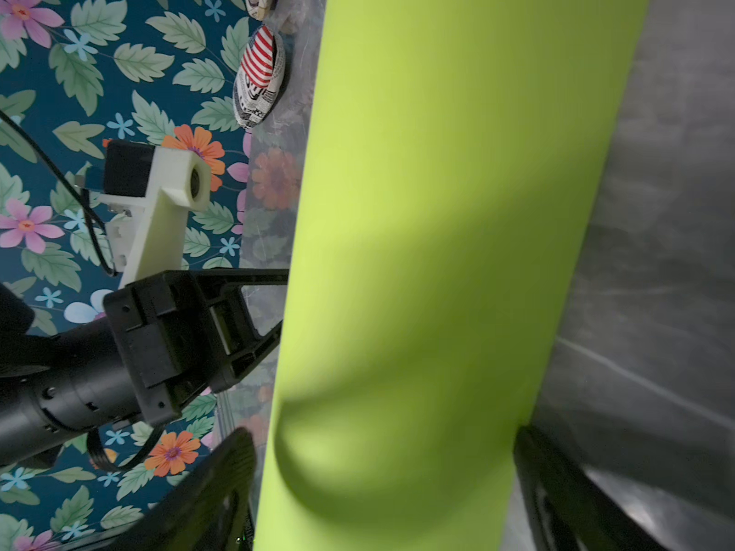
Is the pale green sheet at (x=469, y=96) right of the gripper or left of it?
right

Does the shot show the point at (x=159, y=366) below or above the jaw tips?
above

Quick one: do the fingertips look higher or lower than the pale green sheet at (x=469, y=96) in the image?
lower

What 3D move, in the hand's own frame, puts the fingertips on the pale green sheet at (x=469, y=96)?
right by 1.8 cm; up by 8.9 cm; forward by 0.8 cm

